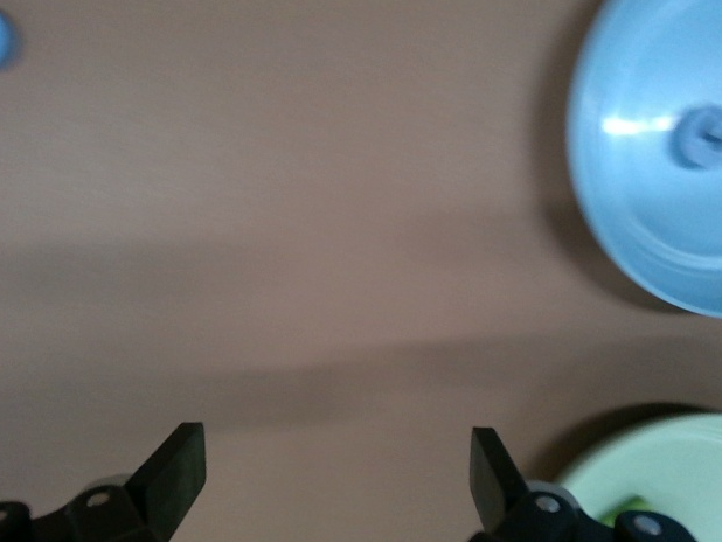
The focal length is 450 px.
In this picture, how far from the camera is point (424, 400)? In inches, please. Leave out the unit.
10.3
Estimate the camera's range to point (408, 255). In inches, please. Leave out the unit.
9.7
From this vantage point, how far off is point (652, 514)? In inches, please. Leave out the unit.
3.8
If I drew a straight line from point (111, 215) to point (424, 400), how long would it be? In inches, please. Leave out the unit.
7.9
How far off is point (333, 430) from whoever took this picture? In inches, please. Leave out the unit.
10.3
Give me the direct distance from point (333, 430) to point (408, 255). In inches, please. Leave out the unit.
4.4
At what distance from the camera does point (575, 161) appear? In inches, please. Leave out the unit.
9.1
